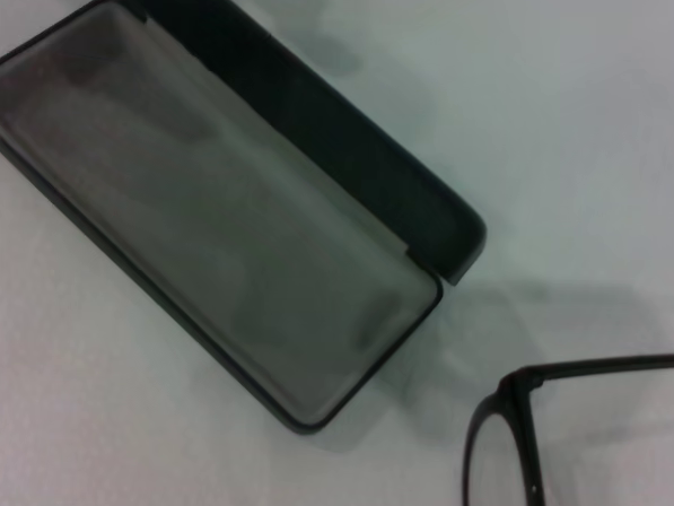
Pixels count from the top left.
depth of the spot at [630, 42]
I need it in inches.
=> 11.2 inches
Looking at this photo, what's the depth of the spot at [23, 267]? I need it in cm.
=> 21.1 centimeters
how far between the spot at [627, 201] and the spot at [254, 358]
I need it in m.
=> 0.149 meters
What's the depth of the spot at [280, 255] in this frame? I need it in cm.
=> 22.4 centimeters
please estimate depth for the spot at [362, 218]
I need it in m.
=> 0.233 meters
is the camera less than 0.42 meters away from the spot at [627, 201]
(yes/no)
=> yes
